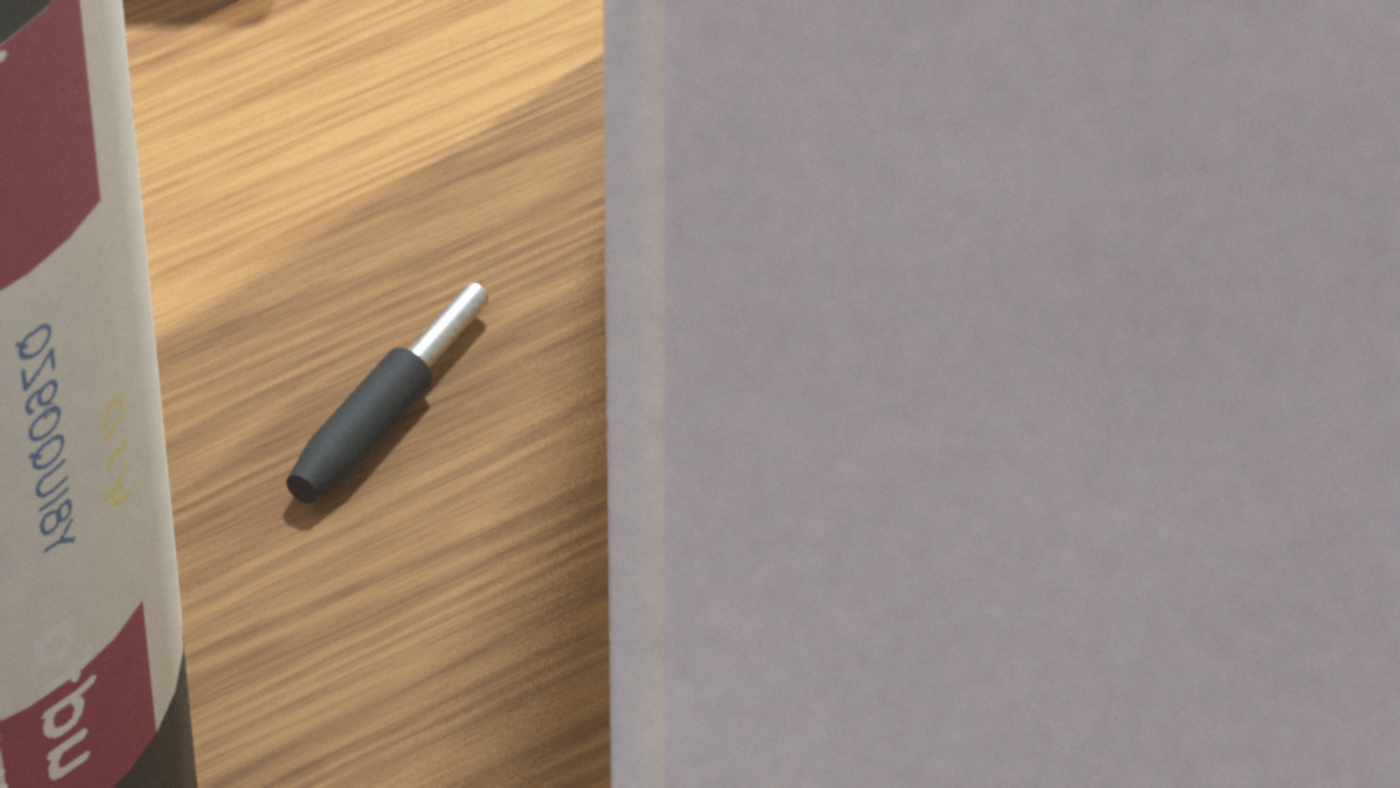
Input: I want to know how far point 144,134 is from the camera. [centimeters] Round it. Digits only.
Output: 70
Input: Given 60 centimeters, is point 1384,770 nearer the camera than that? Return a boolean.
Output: true
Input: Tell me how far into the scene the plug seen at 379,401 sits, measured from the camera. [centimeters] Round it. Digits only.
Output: 64
